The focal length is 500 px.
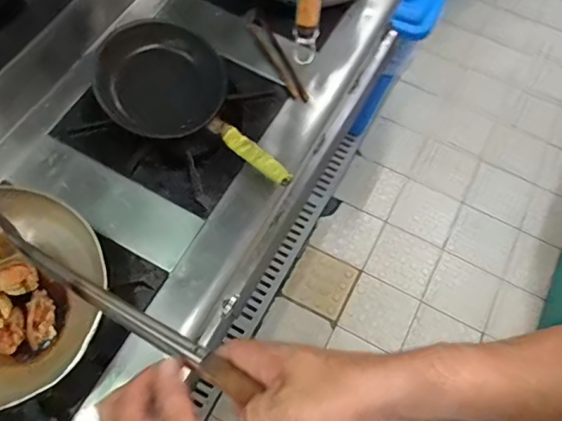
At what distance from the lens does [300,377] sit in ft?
1.173

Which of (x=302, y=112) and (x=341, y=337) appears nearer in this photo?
(x=302, y=112)

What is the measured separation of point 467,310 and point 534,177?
0.730m

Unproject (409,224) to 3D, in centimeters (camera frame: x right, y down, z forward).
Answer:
(44.5, 4.9, 175.6)

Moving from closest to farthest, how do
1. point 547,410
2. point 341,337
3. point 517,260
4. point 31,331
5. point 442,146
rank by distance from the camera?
point 547,410
point 31,331
point 341,337
point 517,260
point 442,146

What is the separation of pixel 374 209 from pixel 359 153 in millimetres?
223

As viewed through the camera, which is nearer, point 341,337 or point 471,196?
point 341,337

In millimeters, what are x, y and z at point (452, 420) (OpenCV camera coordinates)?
(128, 156, 371)

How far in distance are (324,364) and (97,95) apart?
599 millimetres

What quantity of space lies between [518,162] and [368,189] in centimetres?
65.0

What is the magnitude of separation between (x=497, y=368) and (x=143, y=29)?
0.766m

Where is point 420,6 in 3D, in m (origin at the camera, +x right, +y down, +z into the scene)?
(0.391, -0.576, 1.446)

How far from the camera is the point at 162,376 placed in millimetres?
403

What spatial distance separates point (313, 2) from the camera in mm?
725

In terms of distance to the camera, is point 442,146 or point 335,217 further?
point 442,146

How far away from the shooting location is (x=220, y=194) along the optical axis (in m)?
0.805

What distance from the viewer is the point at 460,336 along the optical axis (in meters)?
1.595

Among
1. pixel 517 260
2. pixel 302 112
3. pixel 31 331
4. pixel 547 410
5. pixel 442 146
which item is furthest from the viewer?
pixel 442 146

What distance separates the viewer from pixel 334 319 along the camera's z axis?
5.075 ft

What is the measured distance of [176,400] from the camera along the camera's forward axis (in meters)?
0.389

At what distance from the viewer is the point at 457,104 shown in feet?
6.603

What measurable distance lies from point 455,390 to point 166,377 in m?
0.226

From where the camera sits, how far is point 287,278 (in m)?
1.589
